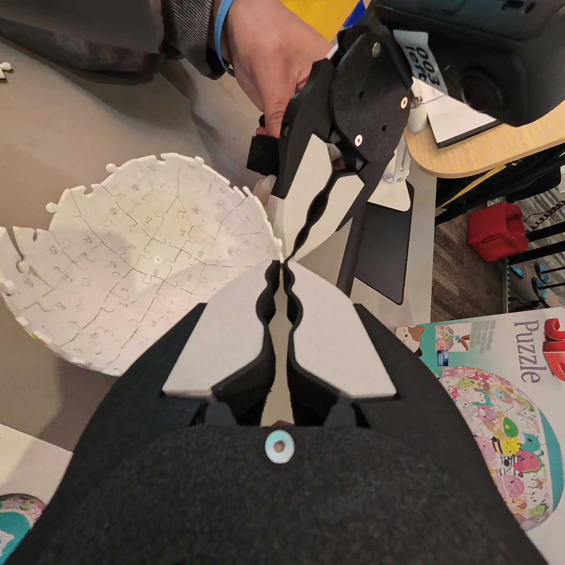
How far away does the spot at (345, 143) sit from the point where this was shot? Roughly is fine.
approximately 15 centimetres

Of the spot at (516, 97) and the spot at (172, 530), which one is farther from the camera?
the spot at (516, 97)

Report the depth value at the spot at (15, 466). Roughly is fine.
approximately 14 centimetres

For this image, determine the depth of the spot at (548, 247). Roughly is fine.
approximately 202 centimetres

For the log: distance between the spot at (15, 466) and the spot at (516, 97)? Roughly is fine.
approximately 31 centimetres

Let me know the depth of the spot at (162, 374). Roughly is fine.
approximately 7 centimetres

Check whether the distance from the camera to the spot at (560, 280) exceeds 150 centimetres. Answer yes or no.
yes

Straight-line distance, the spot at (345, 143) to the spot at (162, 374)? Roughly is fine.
approximately 16 centimetres

